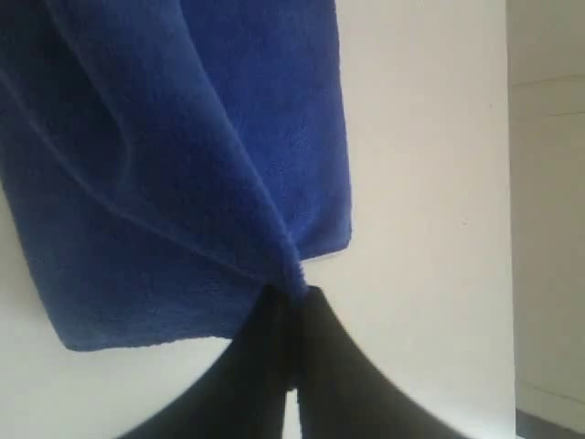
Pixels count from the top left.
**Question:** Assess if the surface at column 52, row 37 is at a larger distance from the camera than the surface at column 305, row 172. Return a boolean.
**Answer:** False

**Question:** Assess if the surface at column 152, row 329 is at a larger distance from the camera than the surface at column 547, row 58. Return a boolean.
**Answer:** False

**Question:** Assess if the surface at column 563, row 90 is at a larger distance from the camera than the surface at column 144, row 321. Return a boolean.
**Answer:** True

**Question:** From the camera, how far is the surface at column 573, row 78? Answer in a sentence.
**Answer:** The camera is 78 cm from the surface at column 573, row 78.

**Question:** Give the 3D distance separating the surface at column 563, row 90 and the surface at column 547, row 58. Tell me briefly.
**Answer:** About 6 cm, straight-line.

